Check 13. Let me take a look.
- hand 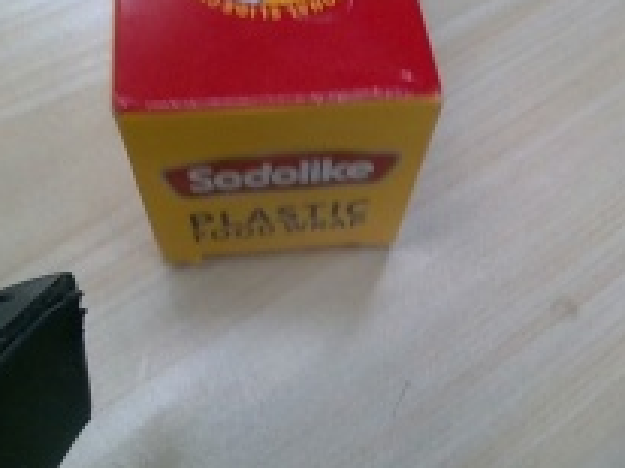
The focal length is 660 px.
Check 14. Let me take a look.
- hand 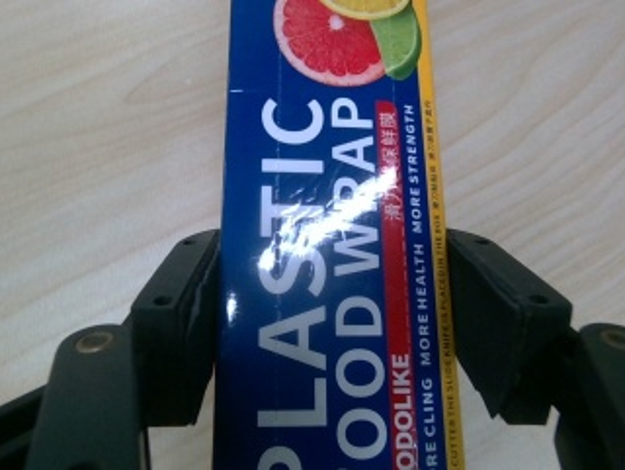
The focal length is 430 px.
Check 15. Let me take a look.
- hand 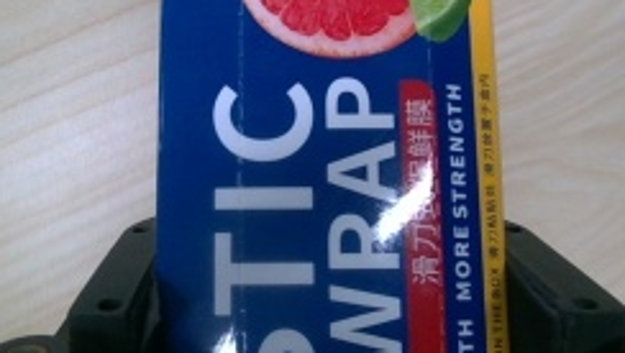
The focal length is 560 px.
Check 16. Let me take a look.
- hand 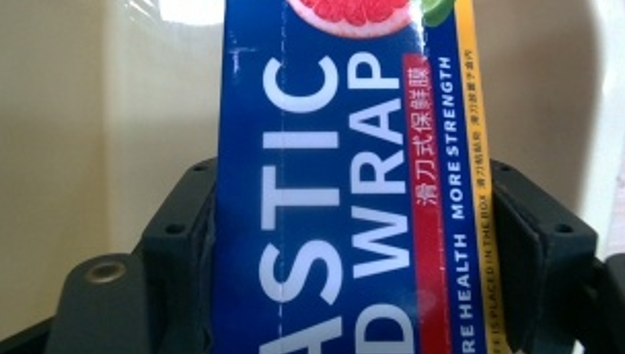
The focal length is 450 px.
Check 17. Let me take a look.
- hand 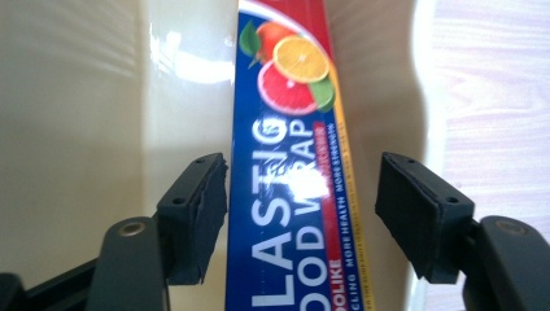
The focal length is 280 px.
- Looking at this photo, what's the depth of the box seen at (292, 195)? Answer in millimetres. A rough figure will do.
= 117
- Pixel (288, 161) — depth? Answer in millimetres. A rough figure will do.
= 122
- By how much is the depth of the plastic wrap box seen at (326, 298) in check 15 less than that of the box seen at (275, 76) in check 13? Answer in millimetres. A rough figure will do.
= 25
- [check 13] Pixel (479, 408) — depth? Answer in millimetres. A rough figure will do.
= 138
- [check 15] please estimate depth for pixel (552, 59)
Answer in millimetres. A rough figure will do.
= 228
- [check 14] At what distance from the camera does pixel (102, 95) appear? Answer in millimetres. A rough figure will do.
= 141
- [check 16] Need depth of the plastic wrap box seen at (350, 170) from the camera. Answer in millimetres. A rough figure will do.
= 85
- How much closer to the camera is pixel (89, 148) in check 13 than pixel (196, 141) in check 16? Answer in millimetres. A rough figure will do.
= 79
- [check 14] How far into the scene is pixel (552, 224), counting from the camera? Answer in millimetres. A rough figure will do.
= 165
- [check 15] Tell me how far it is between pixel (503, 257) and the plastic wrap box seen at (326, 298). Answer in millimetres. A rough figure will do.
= 28
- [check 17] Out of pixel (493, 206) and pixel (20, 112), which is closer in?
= pixel (20, 112)
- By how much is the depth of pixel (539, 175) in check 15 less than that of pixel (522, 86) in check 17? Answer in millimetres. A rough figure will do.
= 68
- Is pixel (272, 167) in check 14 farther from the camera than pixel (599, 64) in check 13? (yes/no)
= no
